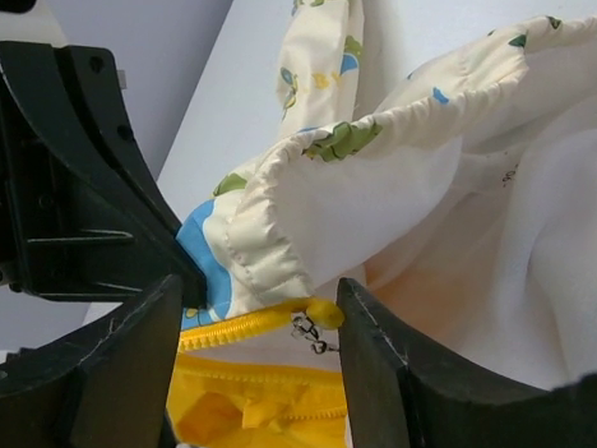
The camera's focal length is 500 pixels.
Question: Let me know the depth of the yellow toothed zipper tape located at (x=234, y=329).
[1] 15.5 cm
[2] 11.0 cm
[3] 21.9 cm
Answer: 1

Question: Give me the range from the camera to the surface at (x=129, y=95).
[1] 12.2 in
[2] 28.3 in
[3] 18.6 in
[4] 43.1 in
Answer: 2

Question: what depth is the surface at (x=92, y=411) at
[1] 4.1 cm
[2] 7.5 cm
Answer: 2

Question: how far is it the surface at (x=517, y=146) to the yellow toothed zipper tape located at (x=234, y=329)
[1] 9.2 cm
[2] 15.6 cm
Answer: 2

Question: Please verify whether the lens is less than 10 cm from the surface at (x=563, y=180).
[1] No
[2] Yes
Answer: 1

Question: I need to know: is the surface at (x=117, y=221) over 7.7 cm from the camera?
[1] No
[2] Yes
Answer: 2

